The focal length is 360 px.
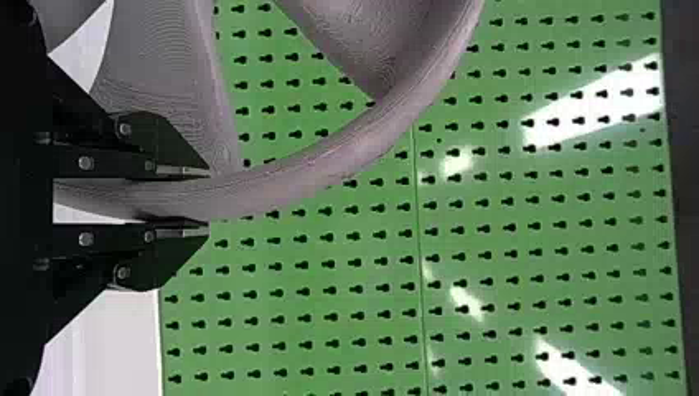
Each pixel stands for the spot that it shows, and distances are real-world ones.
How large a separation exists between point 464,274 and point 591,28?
49.4 centimetres

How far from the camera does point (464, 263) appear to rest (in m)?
0.630

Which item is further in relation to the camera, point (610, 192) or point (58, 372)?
point (610, 192)

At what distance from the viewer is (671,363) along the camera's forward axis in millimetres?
629

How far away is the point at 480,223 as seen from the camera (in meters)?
0.631

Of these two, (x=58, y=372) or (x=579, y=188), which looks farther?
(x=579, y=188)

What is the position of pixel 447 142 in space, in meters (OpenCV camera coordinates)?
(0.171, -0.104, 0.631)

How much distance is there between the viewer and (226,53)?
2.038ft

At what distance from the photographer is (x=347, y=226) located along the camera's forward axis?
2.068ft

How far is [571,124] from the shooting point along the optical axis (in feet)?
2.056

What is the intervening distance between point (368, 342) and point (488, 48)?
1.838ft

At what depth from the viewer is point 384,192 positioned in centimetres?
63.0

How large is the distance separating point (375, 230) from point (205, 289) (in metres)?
0.319

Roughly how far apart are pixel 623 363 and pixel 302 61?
30.81 inches

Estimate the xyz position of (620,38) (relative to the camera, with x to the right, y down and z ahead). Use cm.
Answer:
(48.1, -29.0, 62.8)

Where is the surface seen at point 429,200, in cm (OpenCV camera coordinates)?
(13.8, -0.2, 62.9)

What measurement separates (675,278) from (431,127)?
1.695 ft

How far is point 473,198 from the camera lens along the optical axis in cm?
63.1

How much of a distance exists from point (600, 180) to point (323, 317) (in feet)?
1.812

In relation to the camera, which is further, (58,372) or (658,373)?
(658,373)

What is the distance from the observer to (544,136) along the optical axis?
629 mm
